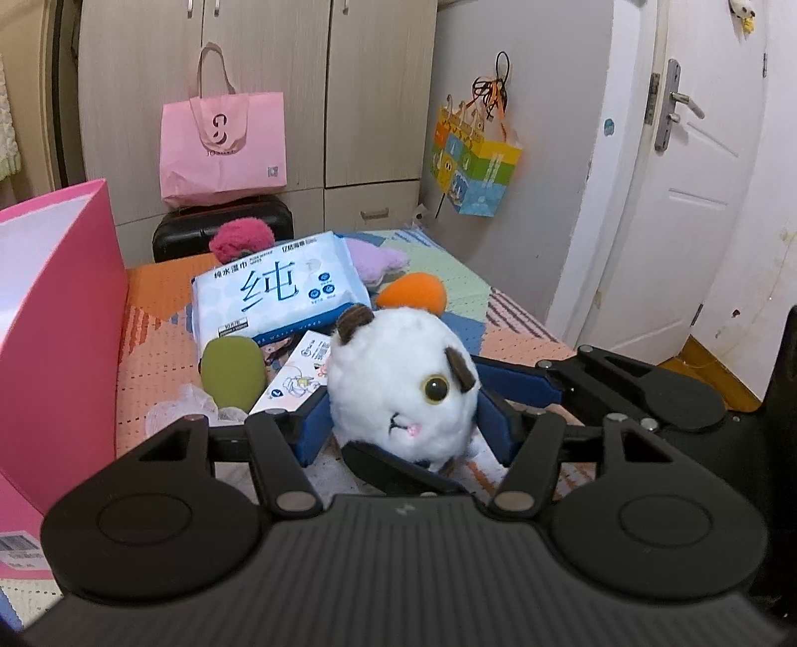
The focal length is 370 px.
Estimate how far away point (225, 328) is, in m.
0.222
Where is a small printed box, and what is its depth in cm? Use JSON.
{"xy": [303, 374], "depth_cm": 20.5}
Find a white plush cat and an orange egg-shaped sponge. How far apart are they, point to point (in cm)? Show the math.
White plush cat: at (402, 378), depth ≈ 13.0 cm
Orange egg-shaped sponge: at (422, 290), depth ≈ 27.1 cm
Gap in the image plane ≈ 3.9 cm
Depth gap = 27.1 - 13.0 = 14.1 cm
Distance = sqrt(gap in the image plane^2 + depth gap^2) = sqrt(3.9^2 + 14.1^2) = 14.6 cm
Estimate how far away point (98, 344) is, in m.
0.178
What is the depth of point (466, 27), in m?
0.852
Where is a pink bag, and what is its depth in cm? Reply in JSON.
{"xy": [222, 147], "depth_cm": 74.7}
